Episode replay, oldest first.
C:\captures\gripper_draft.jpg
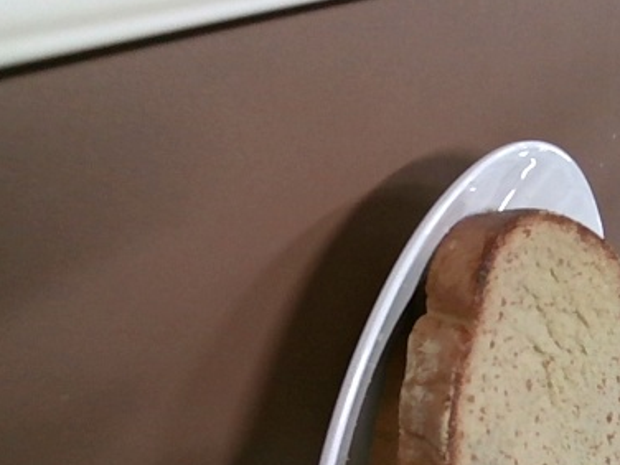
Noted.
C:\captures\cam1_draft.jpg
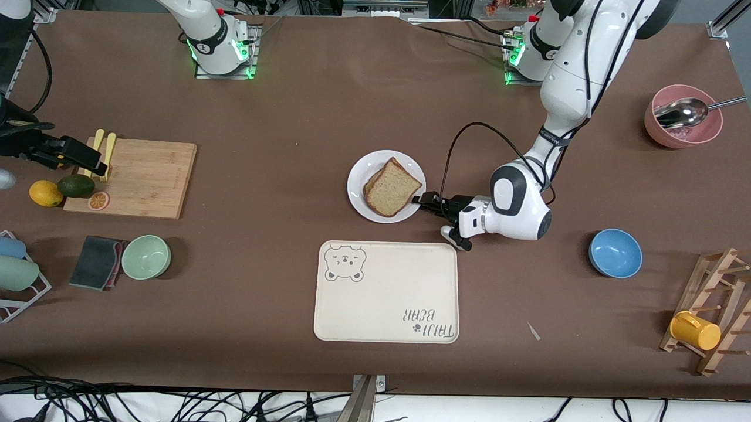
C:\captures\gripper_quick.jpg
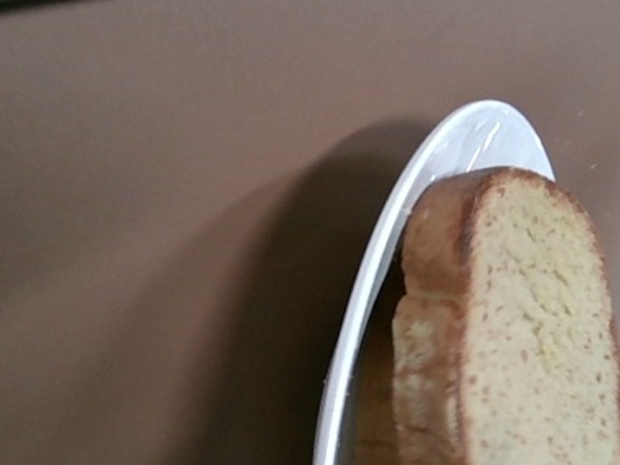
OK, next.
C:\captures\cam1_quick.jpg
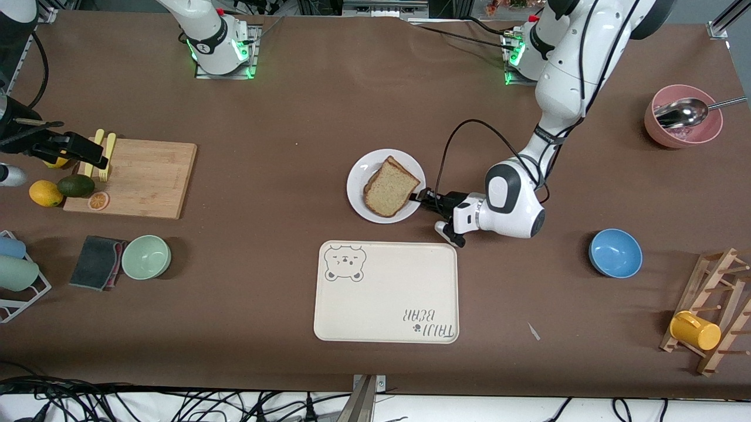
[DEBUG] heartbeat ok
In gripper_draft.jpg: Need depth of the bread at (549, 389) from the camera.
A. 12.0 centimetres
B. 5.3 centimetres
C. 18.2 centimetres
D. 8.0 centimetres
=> C. 18.2 centimetres
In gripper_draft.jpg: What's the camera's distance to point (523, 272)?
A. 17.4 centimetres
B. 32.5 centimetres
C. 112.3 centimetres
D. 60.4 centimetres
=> A. 17.4 centimetres
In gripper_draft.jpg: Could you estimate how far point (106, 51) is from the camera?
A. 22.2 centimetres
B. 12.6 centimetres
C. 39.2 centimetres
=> B. 12.6 centimetres
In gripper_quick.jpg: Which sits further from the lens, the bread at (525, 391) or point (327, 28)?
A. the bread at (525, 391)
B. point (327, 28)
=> B. point (327, 28)
